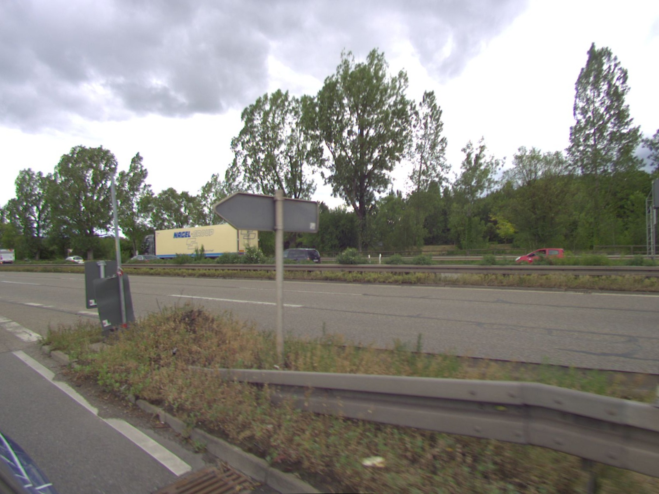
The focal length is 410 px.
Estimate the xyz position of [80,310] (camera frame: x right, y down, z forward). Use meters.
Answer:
(-6.87, 1.70, 11.45)

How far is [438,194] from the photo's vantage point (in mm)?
43437

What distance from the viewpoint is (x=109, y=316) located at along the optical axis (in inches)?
399

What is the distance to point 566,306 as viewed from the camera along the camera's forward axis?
9962 mm

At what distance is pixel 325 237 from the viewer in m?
51.3

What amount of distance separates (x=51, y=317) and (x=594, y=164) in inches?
1589

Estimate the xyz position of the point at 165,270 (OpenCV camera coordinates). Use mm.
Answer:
(-11076, 1544, 27920)

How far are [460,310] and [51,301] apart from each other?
1325 cm

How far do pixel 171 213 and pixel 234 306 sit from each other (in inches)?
2425

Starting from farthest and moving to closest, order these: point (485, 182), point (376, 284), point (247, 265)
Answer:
point (485, 182), point (247, 265), point (376, 284)

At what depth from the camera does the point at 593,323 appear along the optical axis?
760 centimetres

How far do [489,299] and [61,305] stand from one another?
42.7 feet

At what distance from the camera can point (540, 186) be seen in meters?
36.7

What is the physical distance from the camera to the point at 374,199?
49383 millimetres

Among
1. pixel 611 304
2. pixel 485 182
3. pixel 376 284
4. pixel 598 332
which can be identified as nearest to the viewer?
pixel 598 332

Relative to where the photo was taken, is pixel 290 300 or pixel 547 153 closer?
pixel 290 300

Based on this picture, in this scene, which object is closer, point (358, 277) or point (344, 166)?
point (358, 277)

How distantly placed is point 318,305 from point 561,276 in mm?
8340

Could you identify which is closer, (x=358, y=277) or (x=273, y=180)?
(x=358, y=277)

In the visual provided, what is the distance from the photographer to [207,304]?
12.2 meters

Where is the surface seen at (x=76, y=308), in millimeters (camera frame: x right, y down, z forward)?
(-7342, 1721, 12071)

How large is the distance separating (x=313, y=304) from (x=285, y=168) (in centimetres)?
4271

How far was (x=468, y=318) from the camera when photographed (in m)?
8.56
